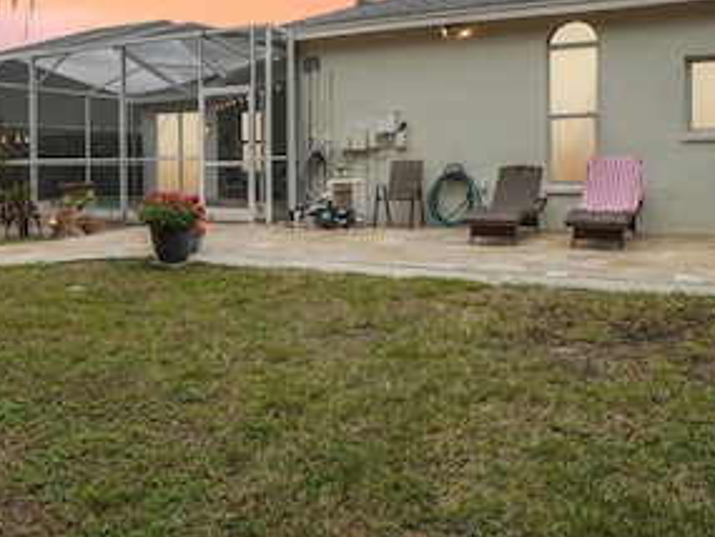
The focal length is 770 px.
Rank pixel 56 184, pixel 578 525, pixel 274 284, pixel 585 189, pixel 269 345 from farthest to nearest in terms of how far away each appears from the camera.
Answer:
pixel 56 184 → pixel 585 189 → pixel 274 284 → pixel 269 345 → pixel 578 525

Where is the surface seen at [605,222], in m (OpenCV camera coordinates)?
(2.56, -0.51, 8.22)

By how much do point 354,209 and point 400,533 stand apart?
9.00 meters

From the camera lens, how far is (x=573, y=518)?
262 centimetres

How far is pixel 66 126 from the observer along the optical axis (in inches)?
539

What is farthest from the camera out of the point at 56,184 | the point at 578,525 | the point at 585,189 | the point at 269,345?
the point at 56,184

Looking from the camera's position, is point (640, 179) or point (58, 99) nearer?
point (640, 179)

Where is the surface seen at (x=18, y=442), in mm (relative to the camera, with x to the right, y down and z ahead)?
(-1420, 721, 3192)

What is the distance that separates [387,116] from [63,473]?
8893 mm

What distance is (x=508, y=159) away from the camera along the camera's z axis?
1053 cm

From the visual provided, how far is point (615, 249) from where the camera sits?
826 cm

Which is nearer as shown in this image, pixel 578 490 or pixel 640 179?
pixel 578 490

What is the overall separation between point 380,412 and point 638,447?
106cm

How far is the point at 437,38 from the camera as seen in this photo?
428 inches

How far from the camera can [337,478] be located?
2.88 meters

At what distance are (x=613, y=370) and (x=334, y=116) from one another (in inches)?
327

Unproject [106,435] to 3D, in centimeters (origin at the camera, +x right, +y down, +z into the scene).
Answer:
(-107, 70, 326)

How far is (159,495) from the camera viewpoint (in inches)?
108

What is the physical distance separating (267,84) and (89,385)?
7.70m

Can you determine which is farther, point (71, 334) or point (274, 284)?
point (274, 284)

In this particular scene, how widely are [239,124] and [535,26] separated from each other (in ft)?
15.7

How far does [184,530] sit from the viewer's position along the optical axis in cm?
253

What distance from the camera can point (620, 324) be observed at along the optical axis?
194 inches
